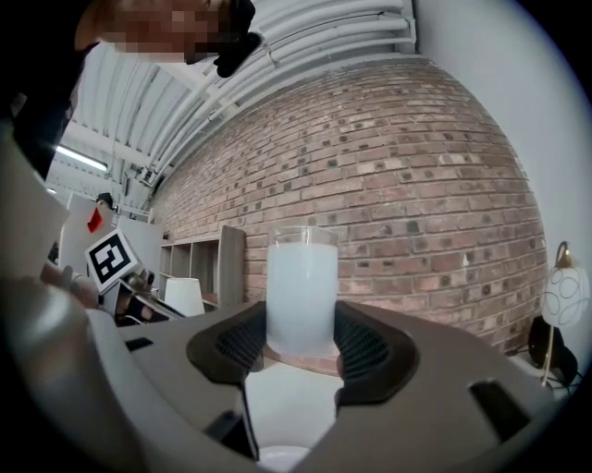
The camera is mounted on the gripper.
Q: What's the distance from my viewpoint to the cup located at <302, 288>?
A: ~8 centimetres
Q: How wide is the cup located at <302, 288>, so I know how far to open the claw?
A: ~5 centimetres
